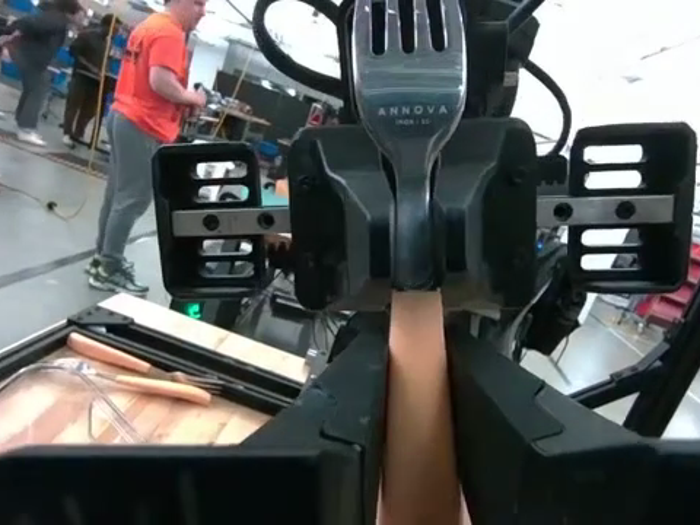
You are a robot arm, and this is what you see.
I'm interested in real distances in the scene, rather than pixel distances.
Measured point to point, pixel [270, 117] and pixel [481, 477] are 541cm apart.
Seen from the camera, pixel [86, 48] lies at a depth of 479cm.
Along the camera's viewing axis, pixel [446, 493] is 8cm out.
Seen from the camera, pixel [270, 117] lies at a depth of 516cm.
